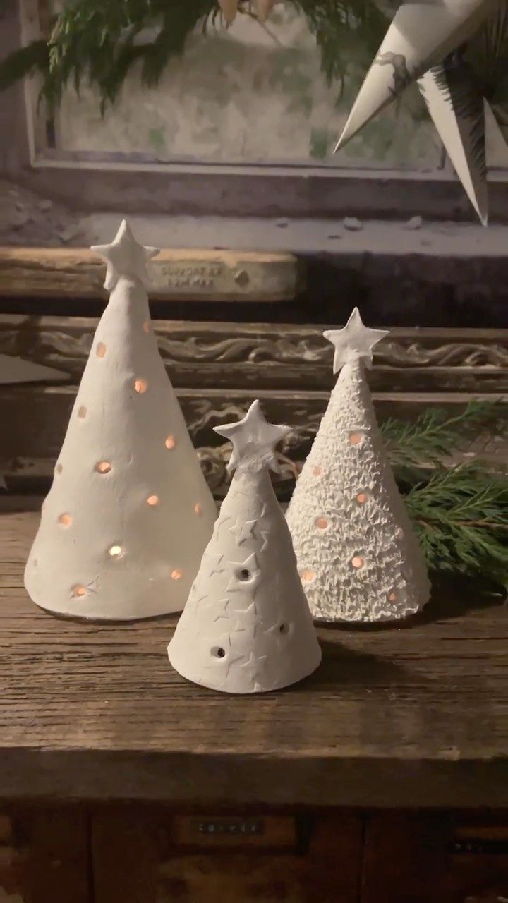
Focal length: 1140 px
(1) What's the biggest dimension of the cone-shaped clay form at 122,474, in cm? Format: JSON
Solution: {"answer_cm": 19.7}
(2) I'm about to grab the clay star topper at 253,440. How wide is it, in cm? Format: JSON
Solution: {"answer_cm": 3.3}
